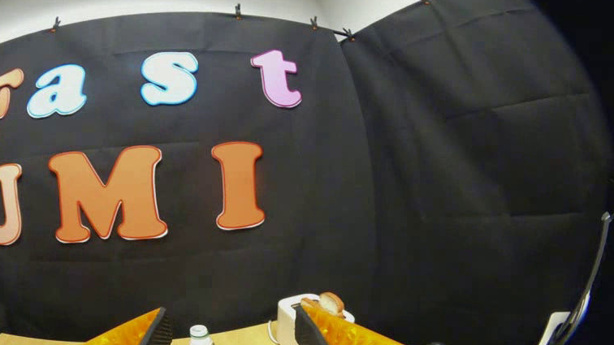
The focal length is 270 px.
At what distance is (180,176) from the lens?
0.72 m

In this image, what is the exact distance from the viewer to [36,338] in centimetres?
32.5

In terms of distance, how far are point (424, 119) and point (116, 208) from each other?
109.2 cm

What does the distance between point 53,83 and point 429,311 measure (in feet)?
5.34

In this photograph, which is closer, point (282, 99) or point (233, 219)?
point (233, 219)

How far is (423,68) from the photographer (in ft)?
2.81

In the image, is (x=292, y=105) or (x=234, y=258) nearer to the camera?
(x=234, y=258)

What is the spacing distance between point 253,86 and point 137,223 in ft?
2.20

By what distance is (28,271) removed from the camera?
389 millimetres

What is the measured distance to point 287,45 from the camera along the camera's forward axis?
3.279 feet

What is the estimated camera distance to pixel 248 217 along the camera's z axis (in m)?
0.82

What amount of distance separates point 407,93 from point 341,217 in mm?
616

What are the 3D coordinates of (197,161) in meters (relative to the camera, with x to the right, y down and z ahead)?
(-0.336, -0.044, 0.754)

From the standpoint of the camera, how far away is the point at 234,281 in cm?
77.5

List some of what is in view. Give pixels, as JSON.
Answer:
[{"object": "cream chopstick holder", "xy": [291, 328]}]

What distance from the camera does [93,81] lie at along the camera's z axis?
1.937ft

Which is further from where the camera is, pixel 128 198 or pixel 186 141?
pixel 186 141

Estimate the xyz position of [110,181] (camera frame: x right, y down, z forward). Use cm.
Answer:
(-56.5, 1.9, 59.7)
